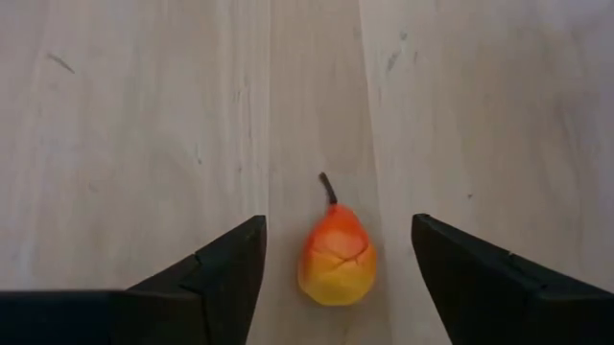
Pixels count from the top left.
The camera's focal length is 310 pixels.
In the tool frame, what's the up-or-down component of the offset to the small orange-and-yellow pear-shaped fruit from the tool axis? Give it in centimeters. -> Down 0.5 cm
depth from camera for the small orange-and-yellow pear-shaped fruit
Give it in centimeters. -> 9.9 cm
